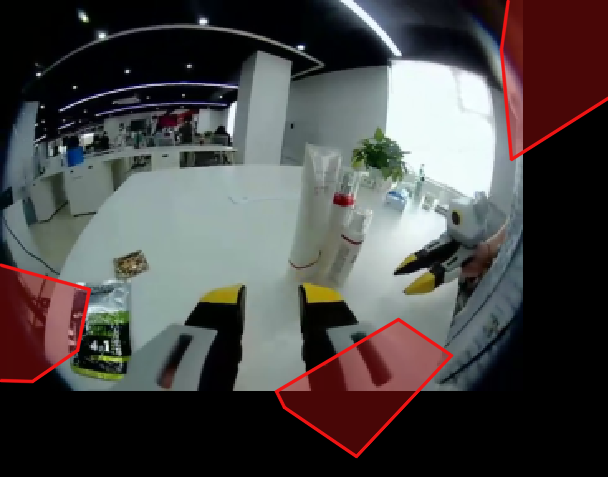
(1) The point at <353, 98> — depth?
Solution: 2.135 metres.
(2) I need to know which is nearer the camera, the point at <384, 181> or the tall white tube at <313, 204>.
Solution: The tall white tube at <313, 204>.
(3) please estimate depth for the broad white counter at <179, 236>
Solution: 0.303 metres.
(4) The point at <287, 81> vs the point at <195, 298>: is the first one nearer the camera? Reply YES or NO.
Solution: NO.
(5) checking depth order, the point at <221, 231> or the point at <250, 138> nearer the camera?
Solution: The point at <221, 231>.
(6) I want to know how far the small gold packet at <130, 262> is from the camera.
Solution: 0.206 metres.
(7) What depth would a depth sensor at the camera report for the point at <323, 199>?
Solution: 0.191 metres.
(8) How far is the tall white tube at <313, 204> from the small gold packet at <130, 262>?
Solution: 0.295 metres.
